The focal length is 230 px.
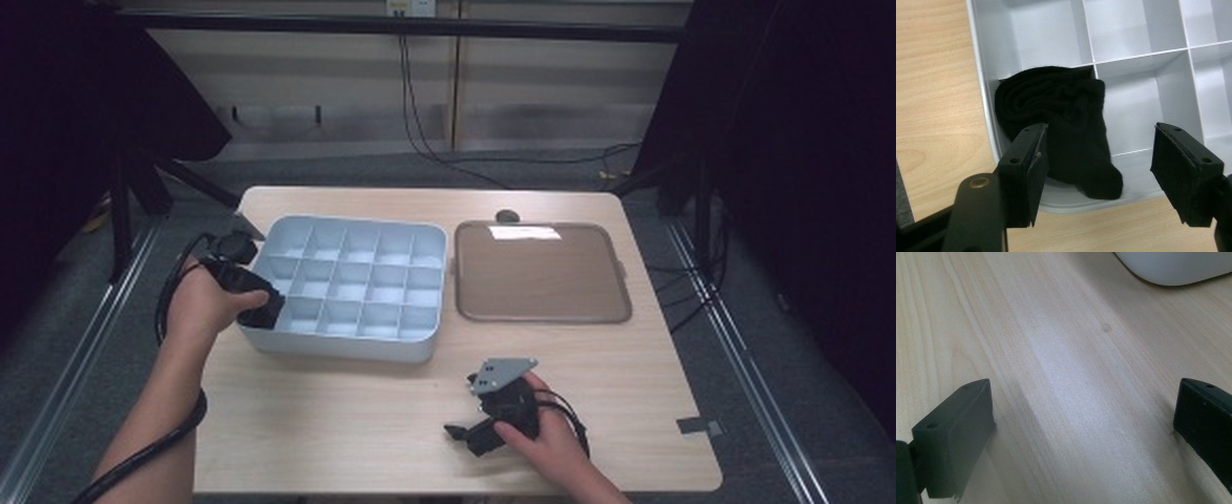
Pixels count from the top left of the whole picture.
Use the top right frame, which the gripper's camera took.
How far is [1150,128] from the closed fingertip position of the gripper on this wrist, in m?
0.102

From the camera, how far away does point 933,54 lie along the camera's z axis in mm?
195

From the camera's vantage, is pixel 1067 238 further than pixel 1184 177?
Yes

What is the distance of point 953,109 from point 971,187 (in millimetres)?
147

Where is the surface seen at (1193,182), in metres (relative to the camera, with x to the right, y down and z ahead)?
(0.041, 0.018, 0.069)

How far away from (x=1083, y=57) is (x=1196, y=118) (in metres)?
0.097

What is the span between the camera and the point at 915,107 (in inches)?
7.71

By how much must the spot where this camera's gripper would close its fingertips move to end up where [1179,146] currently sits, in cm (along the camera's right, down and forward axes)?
(2.4, 0.0, -3.4)

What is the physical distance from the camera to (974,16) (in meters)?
0.118

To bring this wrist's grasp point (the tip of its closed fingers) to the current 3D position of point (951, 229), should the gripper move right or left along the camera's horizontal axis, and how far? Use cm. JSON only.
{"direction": "left", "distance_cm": 4.3}

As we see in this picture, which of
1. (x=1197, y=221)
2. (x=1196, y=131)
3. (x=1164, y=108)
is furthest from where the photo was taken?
(x=1164, y=108)

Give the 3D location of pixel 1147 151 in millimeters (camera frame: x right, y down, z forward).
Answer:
(73, 22, 194)

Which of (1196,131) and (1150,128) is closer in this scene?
(1196,131)

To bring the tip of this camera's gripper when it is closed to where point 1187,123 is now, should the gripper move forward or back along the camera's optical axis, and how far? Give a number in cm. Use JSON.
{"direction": "forward", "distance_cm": 4.9}

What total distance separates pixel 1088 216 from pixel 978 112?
130mm

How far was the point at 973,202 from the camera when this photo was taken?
0.062 metres

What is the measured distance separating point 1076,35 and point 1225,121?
0.154 metres

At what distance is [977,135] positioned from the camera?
0.644ft

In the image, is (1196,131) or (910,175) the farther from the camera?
(910,175)

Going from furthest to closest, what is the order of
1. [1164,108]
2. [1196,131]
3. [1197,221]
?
[1164,108] > [1196,131] > [1197,221]

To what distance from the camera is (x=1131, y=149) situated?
195mm

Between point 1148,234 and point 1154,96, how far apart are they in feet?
0.402

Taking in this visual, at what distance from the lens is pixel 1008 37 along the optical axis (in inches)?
7.33

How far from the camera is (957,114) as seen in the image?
7.71 inches

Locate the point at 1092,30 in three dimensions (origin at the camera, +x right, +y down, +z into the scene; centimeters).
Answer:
(2.4, -8.3, 19.5)

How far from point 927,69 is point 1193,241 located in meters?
0.277

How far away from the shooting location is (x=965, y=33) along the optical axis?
19.5cm
